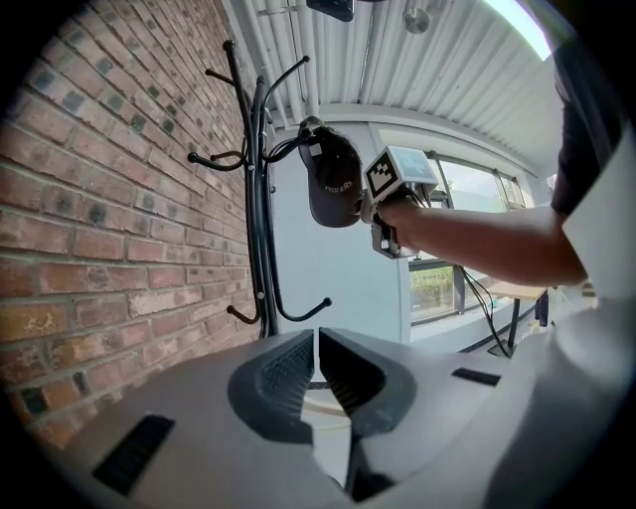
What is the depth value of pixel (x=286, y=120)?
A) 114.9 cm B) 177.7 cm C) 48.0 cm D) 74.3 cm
A
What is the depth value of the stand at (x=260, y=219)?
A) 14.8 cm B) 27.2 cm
B
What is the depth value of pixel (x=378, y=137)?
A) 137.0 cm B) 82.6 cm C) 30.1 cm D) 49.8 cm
A
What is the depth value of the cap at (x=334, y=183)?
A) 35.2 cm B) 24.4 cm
A
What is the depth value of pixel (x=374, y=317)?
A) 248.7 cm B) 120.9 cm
B
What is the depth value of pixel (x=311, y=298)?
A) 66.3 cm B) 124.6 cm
B
